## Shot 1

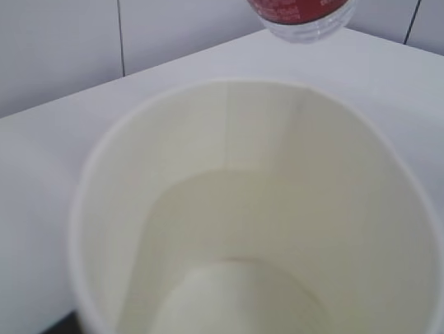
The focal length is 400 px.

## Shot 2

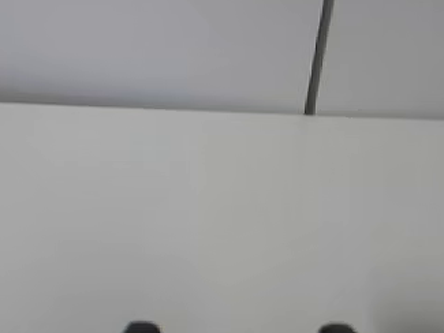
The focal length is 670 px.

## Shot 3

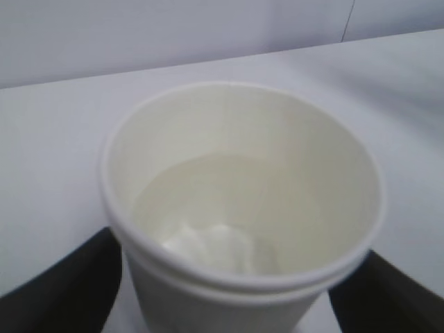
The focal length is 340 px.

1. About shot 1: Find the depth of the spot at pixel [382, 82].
49 centimetres or so.
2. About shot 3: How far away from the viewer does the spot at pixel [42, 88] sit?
Its depth is about 28 centimetres.
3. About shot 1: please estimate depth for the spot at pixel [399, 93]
47 centimetres, roughly.
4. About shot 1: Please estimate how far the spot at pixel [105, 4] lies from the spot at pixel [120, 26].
~3 centimetres
